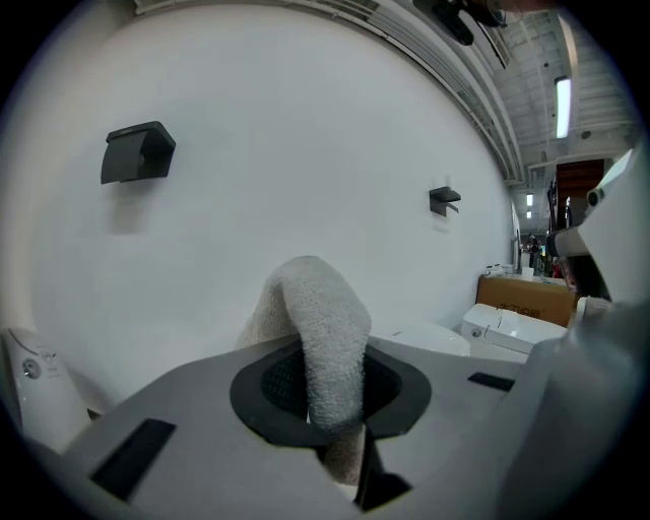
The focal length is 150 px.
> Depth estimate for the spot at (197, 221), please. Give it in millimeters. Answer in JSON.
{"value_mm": 326}
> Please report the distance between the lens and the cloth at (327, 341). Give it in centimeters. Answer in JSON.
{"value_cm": 6.7}
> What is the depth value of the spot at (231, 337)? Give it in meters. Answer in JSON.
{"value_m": 0.369}
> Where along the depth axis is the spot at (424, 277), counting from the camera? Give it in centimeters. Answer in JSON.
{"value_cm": 65.3}
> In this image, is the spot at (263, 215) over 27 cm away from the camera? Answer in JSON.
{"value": true}
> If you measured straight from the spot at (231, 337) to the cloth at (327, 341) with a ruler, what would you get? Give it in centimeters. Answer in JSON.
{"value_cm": 44.7}
